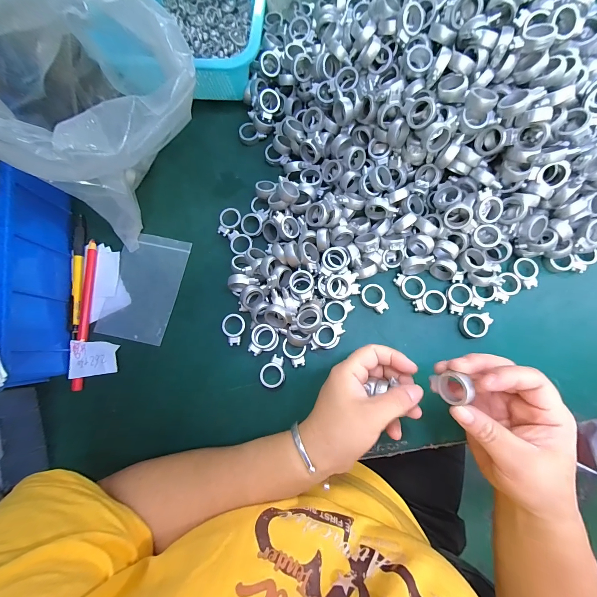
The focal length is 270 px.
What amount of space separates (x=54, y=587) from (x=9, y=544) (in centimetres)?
4.4

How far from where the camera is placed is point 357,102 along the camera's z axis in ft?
0.945

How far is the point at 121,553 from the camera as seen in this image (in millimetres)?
174

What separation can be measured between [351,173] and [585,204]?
0.236m

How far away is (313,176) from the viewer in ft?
1.081

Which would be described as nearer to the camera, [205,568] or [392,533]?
[205,568]

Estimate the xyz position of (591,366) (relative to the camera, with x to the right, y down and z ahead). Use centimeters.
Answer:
(31.3, 7.2, 29.3)

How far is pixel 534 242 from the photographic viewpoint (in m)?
0.292

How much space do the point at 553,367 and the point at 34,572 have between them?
44.3cm

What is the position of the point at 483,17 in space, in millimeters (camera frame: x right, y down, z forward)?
(171, -260, 253)

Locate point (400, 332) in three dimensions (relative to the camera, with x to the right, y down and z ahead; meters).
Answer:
(0.113, 0.038, 0.305)

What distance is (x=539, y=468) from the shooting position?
191 mm

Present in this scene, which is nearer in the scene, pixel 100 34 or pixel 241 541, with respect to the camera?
pixel 241 541

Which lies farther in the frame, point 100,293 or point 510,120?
point 100,293

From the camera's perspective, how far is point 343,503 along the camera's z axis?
26.7 cm

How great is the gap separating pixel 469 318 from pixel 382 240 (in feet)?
0.412

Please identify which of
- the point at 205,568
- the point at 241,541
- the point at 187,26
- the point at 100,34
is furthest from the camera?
the point at 187,26

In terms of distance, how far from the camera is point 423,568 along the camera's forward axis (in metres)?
0.202

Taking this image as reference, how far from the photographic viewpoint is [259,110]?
341 millimetres

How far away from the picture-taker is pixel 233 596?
0.483 ft

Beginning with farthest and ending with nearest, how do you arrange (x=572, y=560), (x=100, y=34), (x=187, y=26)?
(x=187, y=26) > (x=100, y=34) > (x=572, y=560)

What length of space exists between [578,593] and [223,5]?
2.309ft

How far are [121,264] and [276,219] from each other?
19.3cm
